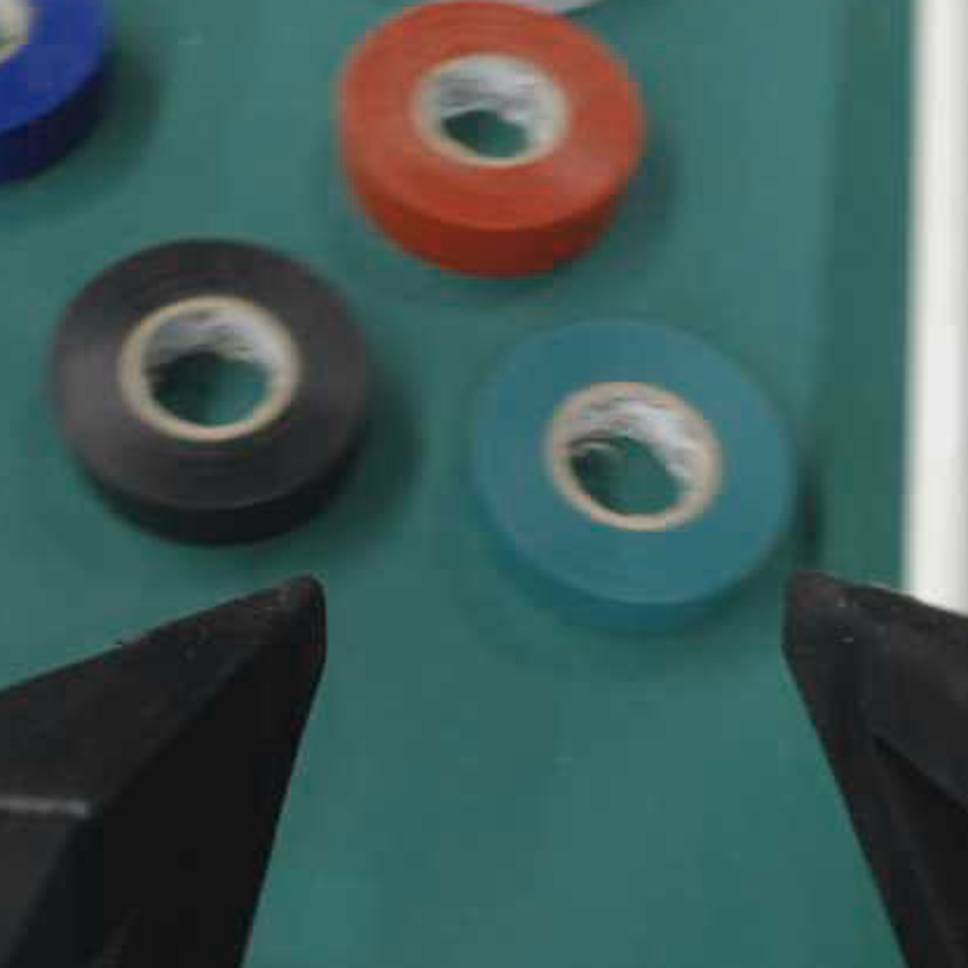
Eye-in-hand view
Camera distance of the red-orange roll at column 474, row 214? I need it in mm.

358mm

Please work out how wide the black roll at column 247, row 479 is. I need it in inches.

2.7in

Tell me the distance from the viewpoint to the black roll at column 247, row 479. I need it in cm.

32.3cm

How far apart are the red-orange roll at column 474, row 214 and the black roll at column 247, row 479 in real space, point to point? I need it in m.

0.088m

